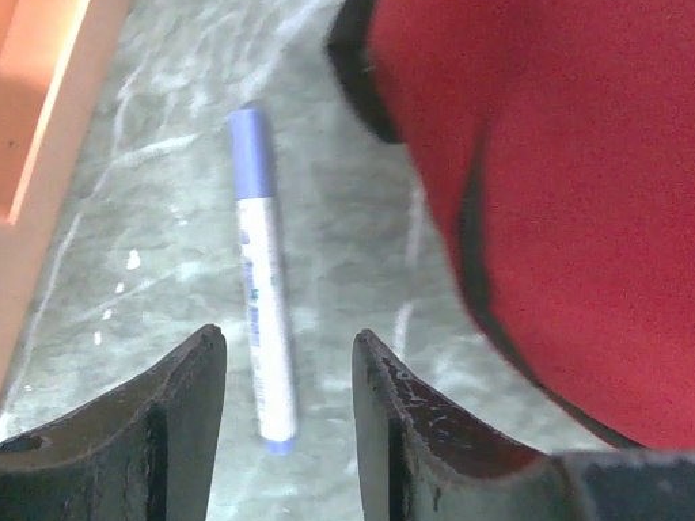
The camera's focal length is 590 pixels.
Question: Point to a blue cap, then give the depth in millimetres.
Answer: (250, 155), 203 mm

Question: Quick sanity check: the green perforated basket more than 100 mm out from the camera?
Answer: I can't tell, because I don't see any green perforated basket.

